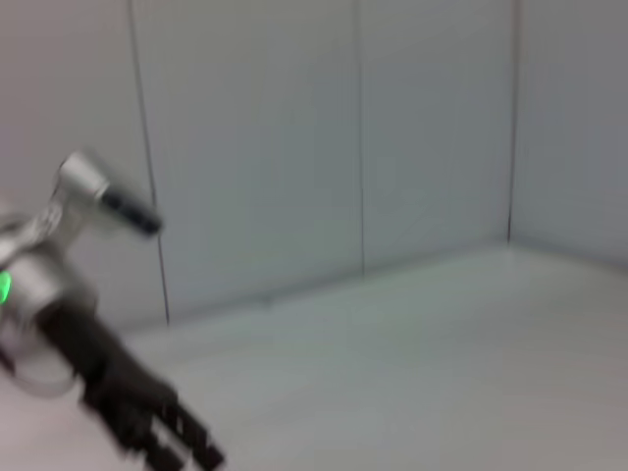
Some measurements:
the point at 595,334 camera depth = 77.4 cm
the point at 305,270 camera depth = 104.2 cm
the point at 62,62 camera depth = 75.7 cm
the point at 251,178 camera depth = 92.9 cm
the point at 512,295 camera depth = 91.4 cm
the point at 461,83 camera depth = 110.3 cm
